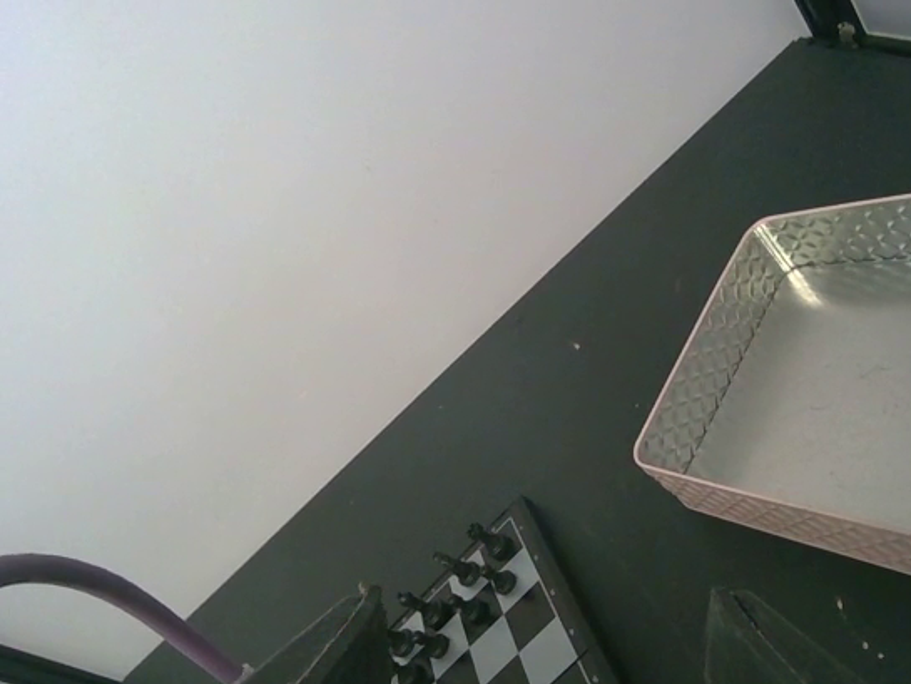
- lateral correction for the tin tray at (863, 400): right
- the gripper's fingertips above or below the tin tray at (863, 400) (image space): below
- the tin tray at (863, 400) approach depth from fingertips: 9.0 in
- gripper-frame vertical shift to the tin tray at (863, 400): down by 2.8 in
